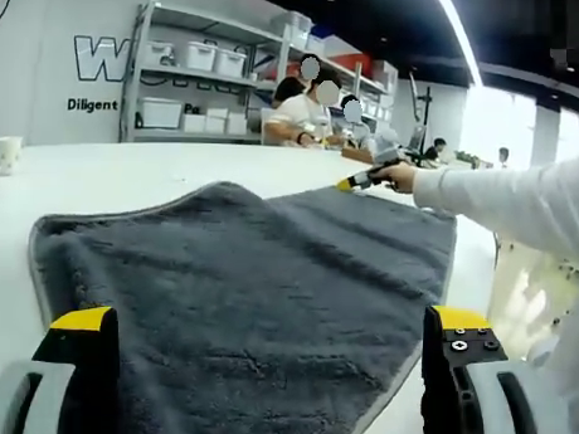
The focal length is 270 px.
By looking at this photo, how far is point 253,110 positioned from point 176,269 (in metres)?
3.220

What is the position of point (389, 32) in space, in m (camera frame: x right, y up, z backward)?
(1.737, 2.973, -3.395)

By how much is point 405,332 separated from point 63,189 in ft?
1.790

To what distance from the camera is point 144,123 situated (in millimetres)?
2017

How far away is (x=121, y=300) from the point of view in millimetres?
166

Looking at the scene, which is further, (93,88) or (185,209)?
(93,88)

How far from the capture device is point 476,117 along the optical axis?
14.911 feet

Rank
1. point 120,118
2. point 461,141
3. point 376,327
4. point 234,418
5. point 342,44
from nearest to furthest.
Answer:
point 234,418
point 376,327
point 120,118
point 342,44
point 461,141

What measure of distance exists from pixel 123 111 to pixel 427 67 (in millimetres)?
5675

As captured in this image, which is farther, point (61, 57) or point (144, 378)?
point (61, 57)

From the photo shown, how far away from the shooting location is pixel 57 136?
65.98 inches

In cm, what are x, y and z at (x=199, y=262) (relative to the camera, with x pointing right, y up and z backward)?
(-8.5, -4.4, -24.1)

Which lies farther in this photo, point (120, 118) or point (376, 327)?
point (120, 118)

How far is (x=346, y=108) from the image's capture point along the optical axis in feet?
8.713

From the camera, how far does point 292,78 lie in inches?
88.30

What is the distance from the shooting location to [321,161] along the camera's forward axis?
3.817 feet

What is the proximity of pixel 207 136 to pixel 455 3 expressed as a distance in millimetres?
3501

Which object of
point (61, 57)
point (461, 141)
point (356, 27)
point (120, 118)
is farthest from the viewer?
point (461, 141)

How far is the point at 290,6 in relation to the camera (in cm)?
291.9

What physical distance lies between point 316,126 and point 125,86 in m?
1.901

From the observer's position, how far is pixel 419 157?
2.094m

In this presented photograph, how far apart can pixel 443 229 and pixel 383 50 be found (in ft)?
17.173

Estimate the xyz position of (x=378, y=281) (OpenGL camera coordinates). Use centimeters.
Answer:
(9.3, -6.8, -26.3)
